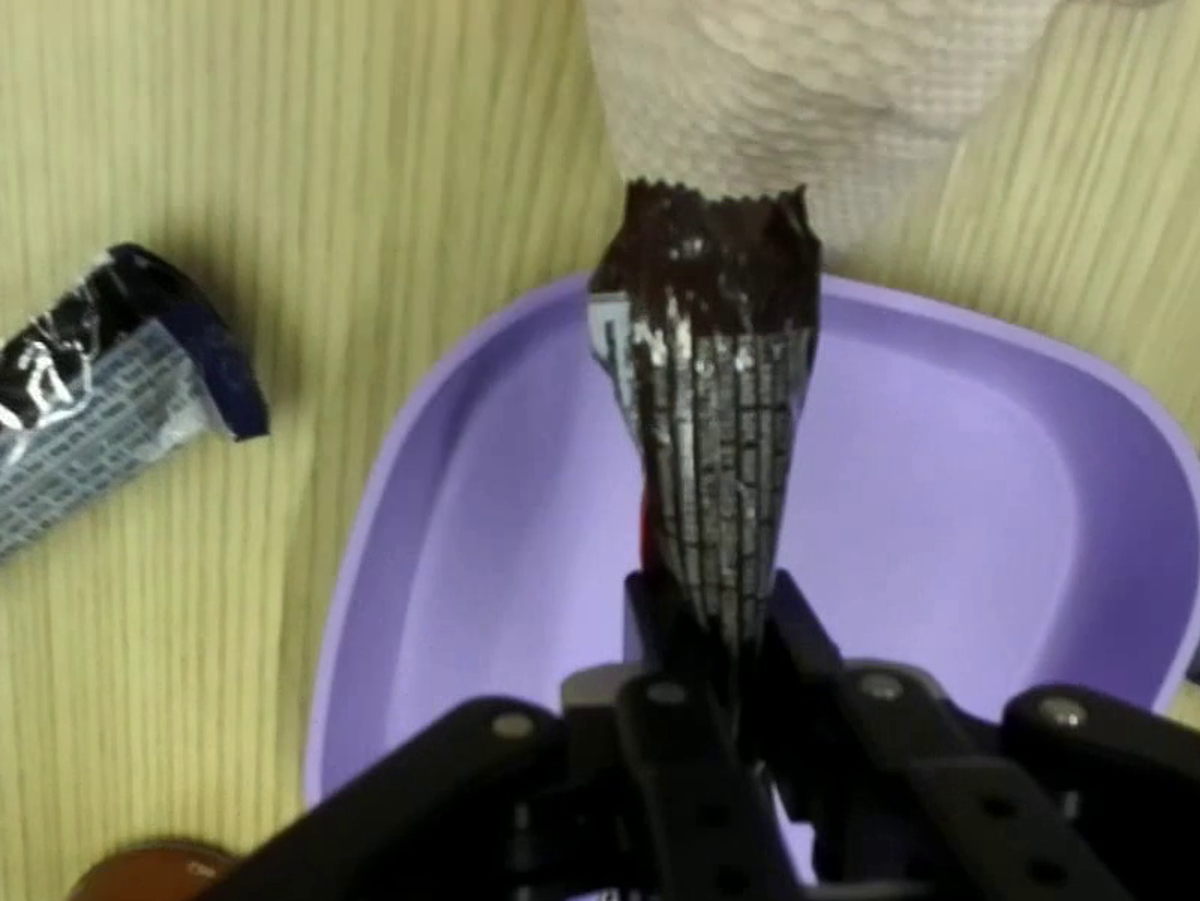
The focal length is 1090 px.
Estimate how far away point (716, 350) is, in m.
0.139
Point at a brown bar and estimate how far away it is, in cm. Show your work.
Position in the image: (722, 405)
Edges: (684, 609), (710, 197)
Size in the image = sqrt((710 - 684)^2 + (609 - 197)^2) = 413 px
Physical size: about 5.4 cm
Depth = focal length * physical size / size in the image = 1090 * 5.4 / 413 = 14.3 cm
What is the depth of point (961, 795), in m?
0.099
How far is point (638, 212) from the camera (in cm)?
14.1
